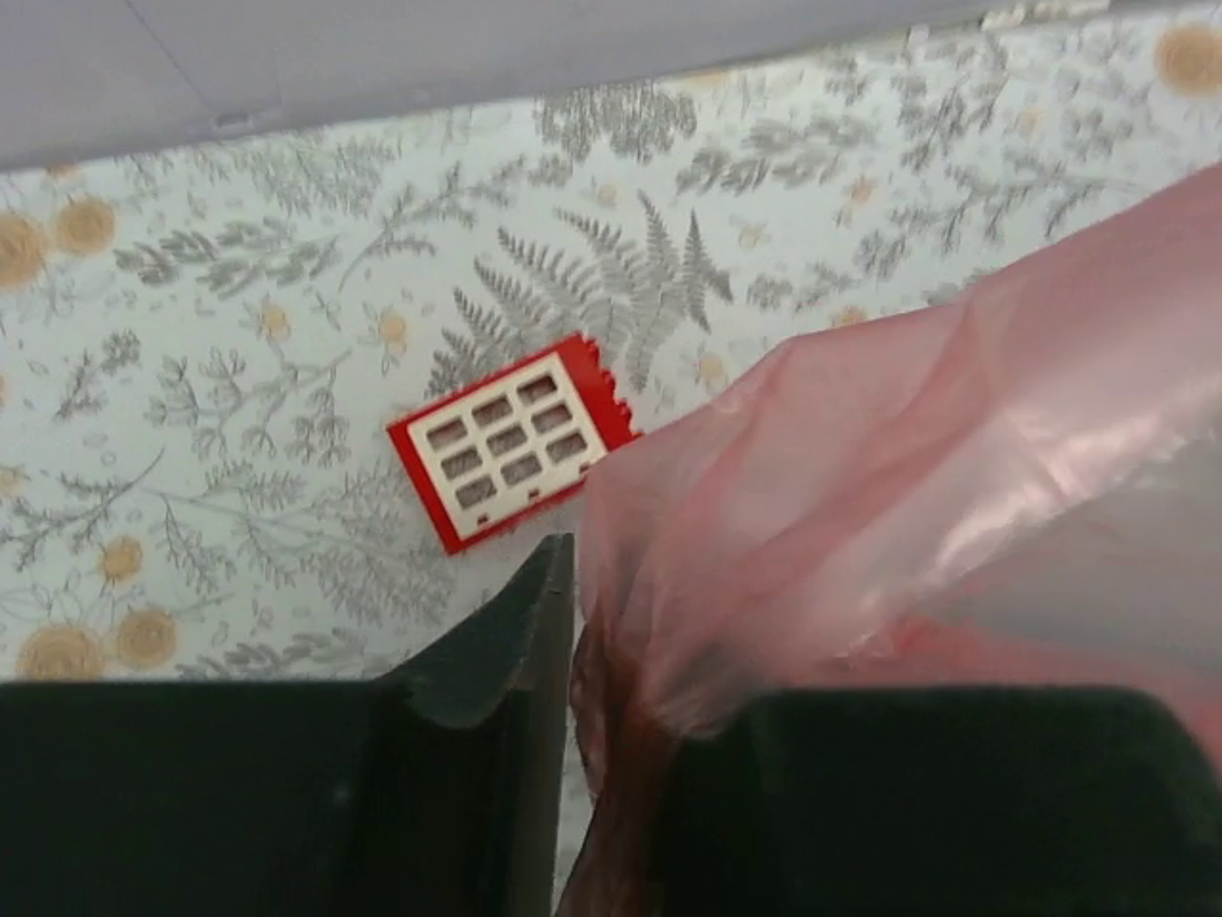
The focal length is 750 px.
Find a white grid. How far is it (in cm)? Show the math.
Position in the image: (510, 497)
Opposite edges: (434, 483), (586, 407)
Apparent span = sqrt((586 - 434)**2 + (483 - 407)**2) = 170 px
Real span ~ 7.4 cm
Depth = focal length * real span / apparent span = 750 * 7.4 / 170 = 32.6 cm
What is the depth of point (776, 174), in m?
0.38
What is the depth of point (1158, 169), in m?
0.38
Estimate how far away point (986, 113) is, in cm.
38.1
